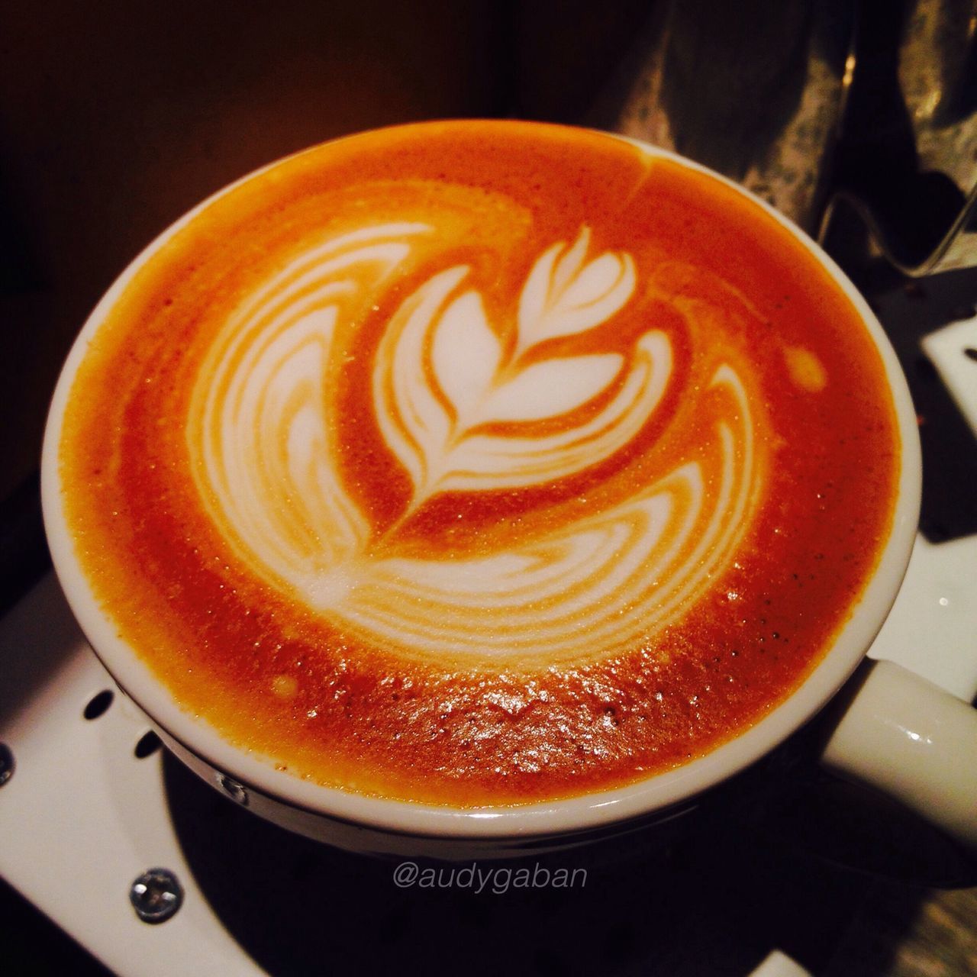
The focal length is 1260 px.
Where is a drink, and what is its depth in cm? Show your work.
Location: (481, 462)
Edges: (65, 468), (897, 456)
Apparent size = sqrt((897 - 65)^2 + (468 - 456)^2) = 832 px
Physical size ≈ 10.0 cm
Distance = focal length * physical size / apparent size = 1260 * 10.0 / 832 = 15.1 cm
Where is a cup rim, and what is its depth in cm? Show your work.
Location: (527, 813)
Edges: (82, 628), (896, 594)
Apparent size = sqrt((896 - 82)^2 + (628 - 594)^2) = 815 px
Physical size ≈ 8.5 cm
Distance = focal length * physical size / apparent size = 1260 * 8.5 / 815 = 13.1 cm
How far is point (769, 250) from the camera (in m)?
0.169
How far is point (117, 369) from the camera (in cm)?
15.9
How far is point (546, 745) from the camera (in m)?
0.130
